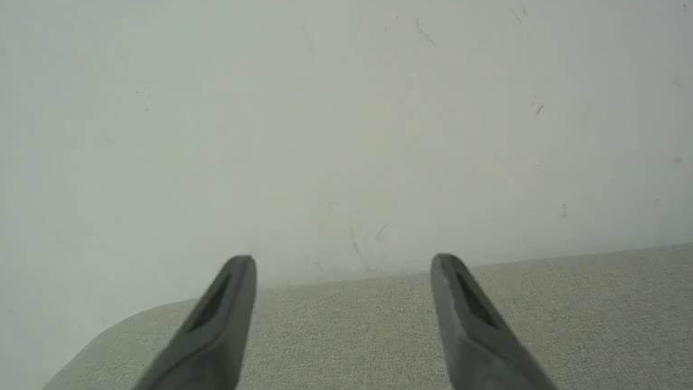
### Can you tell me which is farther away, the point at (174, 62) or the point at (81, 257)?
The point at (81, 257) is further away.

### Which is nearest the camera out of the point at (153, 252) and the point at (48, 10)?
The closer one is the point at (48, 10).

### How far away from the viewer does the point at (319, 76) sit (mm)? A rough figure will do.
About 490 millimeters.

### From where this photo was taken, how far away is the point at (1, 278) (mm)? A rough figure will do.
Roughly 661 millimeters from the viewpoint.

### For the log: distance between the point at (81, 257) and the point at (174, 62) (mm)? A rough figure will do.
They're about 320 millimeters apart.

